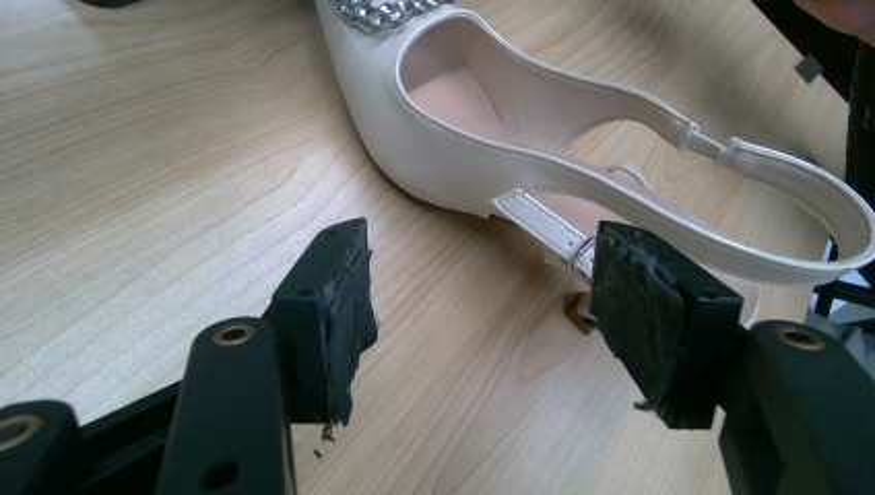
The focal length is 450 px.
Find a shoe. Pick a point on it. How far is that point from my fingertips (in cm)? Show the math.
Where the fingertips would meet: pixel (475, 277), depth ≈ 11.4 cm
Shoe: pixel (469, 114), depth ≈ 22.6 cm
Forward = object depth - fingertip depth = 22.6 - 11.4 = 11.2 cm
Right of the fingertips ≈ 0.6 cm
Down from the fingertips ≈ -7.5 cm
Distance = sqrt(forward^2 + right^2 + down^2) = sqrt(11.2^2 + 0.6^2 + (-7.5)^2) = 13.5 cm
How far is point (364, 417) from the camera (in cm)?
16.1
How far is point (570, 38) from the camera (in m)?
0.298
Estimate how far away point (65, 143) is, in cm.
15.5
